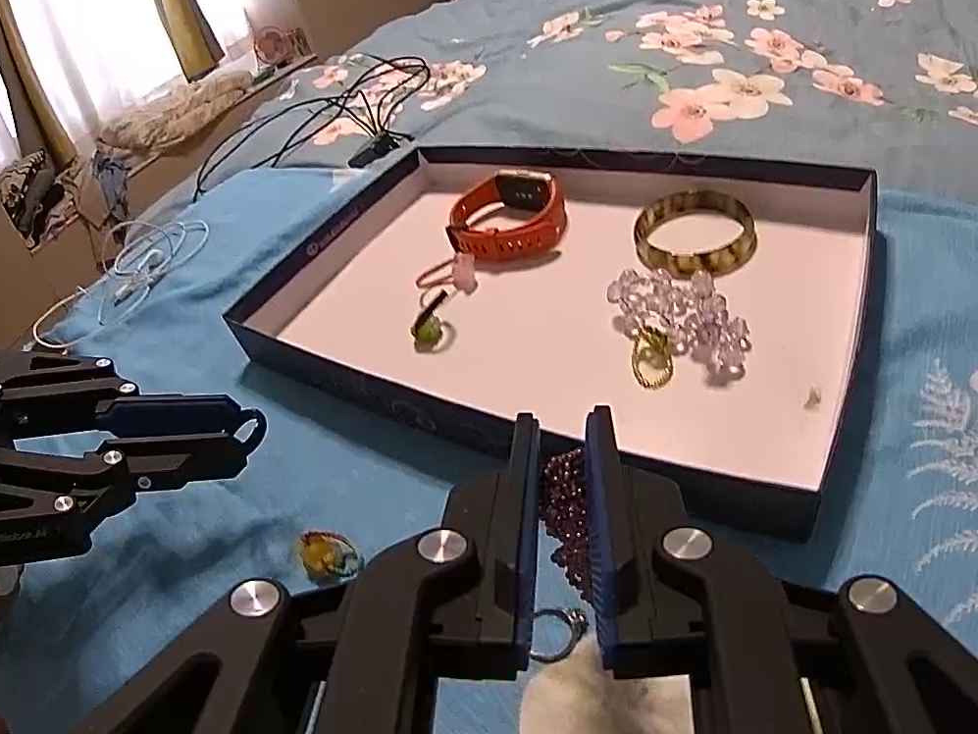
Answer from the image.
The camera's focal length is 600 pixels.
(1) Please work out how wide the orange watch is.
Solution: 0.067 meters.
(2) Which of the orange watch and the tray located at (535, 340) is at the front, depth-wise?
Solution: The tray.
